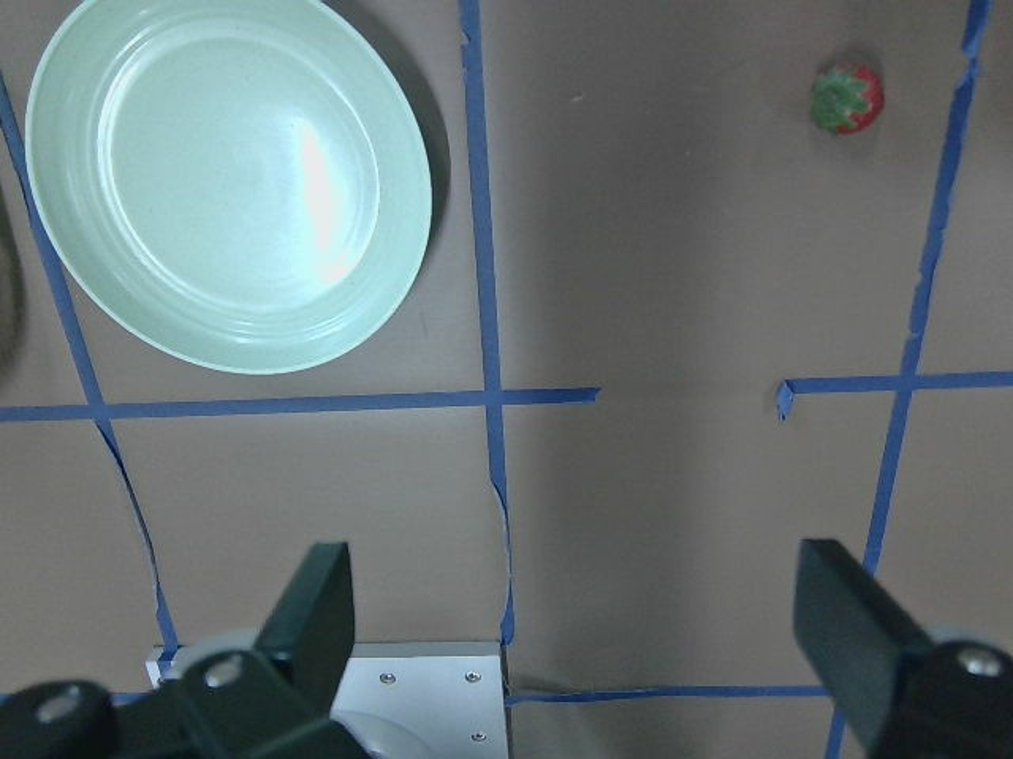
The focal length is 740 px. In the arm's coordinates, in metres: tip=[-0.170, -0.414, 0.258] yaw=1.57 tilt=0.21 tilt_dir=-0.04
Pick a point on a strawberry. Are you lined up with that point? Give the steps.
Strawberry: at (849, 87)
Spot straight below the gripper: (553, 253)
Offset right in the image ~ 0.133 m
Offset up in the image ~ 0.082 m
Image right, in the arm's axes = (cos(yaw), sin(yaw)) = (cos(1.57), sin(1.57)) = (0.001, 1.000)
Image up, in the arm's axes = (-sin(yaw), cos(yaw)) = (-1.000, 0.001)
Move = offset right * image right + offset up * image up = 0.133 * (0.001, 1.000) + 0.082 * (-1.000, 0.001) = (-0.082, 0.133) m
New position = tip + move = (-0.170, -0.414) + (-0.082, 0.133) = (-0.252, -0.281) m
Length of the move = sqrt((-0.082)**2 + 0.133**2) = 0.156 m
Lined up (within 0.02 m)? 0.156 >= 0.02, so no
